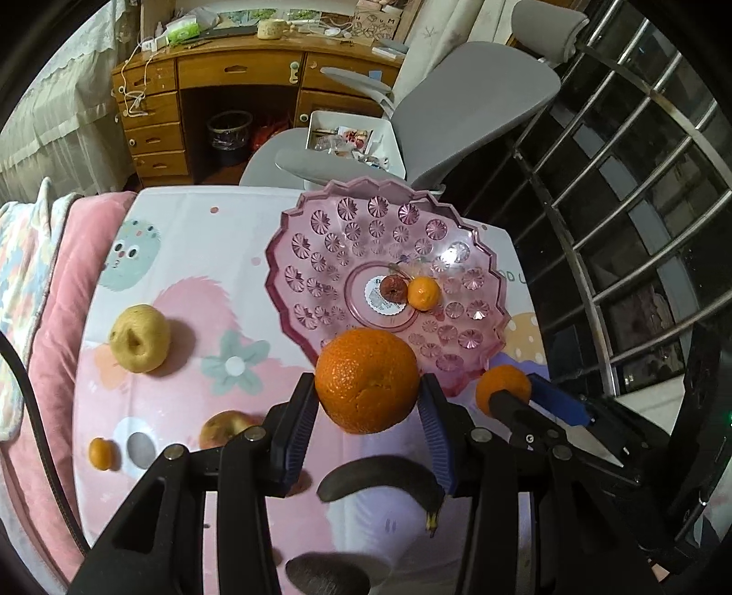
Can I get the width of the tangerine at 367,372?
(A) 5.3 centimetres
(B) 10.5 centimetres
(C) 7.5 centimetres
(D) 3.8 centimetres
(D)
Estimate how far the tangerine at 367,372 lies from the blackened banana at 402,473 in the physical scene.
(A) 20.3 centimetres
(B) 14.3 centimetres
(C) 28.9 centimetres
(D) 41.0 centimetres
(A)
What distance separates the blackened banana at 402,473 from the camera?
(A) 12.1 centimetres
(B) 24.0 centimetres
(B)
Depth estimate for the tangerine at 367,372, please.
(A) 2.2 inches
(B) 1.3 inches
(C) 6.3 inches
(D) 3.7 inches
(D)
